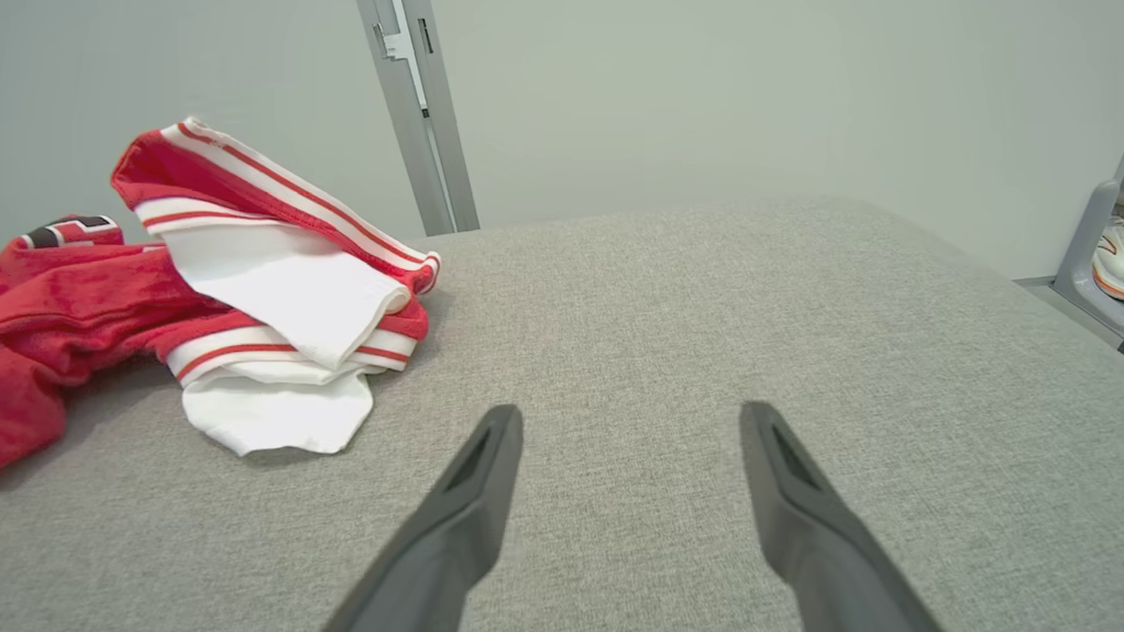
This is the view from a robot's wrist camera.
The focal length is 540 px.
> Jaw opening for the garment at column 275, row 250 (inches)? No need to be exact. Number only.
3
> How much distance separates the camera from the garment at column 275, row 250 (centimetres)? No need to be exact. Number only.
26
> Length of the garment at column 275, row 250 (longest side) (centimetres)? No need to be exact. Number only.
14
